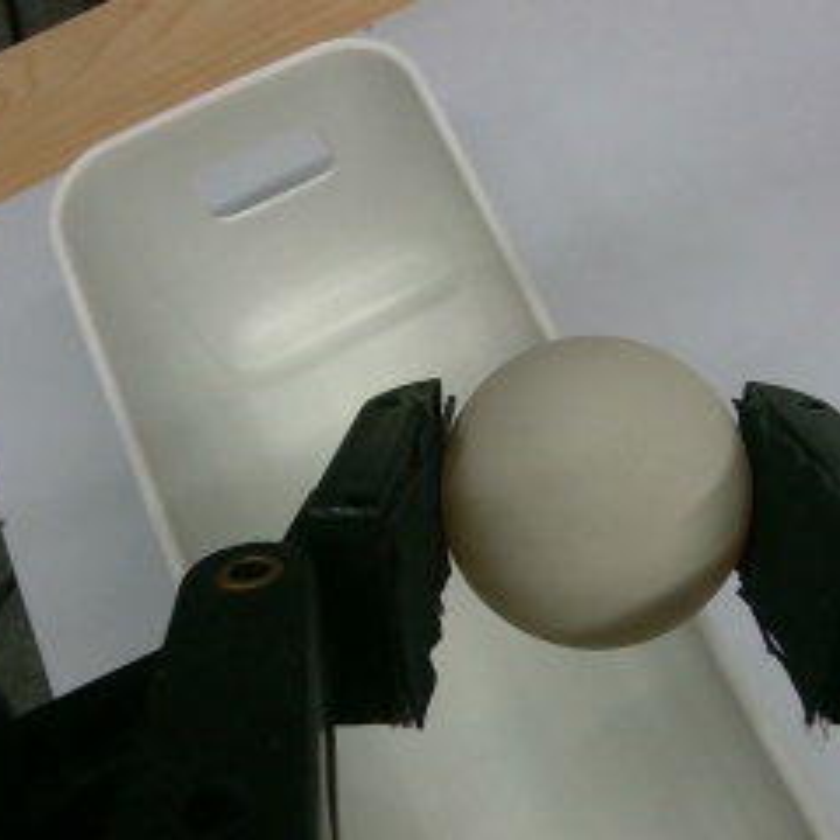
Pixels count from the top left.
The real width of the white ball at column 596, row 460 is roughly 0.038 metres.
